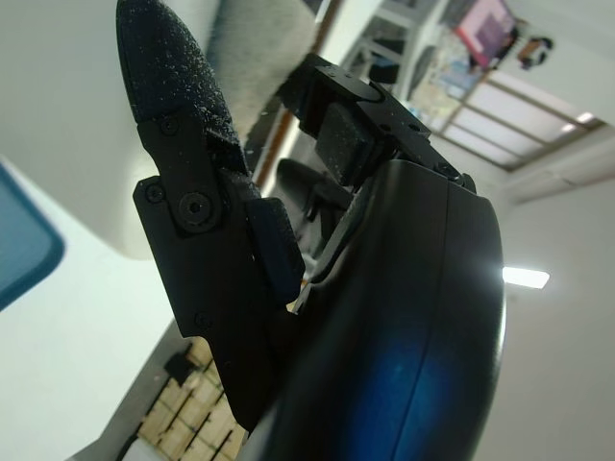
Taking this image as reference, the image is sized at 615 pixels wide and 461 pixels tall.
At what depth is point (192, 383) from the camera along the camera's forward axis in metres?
2.64

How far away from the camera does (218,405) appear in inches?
100.75

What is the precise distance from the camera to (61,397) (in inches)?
16.58

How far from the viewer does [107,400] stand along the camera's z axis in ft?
1.83

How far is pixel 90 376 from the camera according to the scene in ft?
1.51
